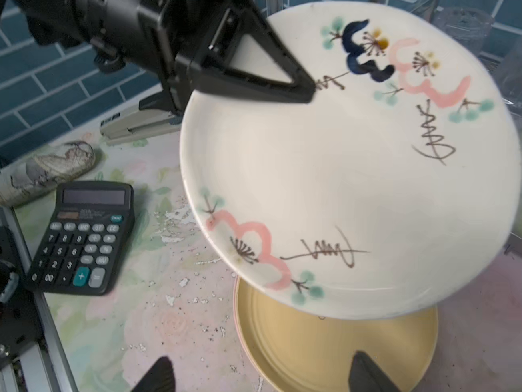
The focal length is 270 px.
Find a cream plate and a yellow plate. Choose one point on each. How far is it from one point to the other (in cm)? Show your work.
Cream plate: at (354, 196), depth ≈ 16.9 cm
Yellow plate: at (301, 347), depth ≈ 29.1 cm
Difference in the image plane ≈ 14.6 cm
Depth difference = 29.1 - 16.9 = 12.2 cm
Distance = sqrt(difference in the image plane^2 + depth difference^2) = sqrt(14.6^2 + 12.2^2) = 19.0 cm
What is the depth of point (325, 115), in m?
0.184
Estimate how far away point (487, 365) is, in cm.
26.7
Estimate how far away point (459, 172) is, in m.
0.163
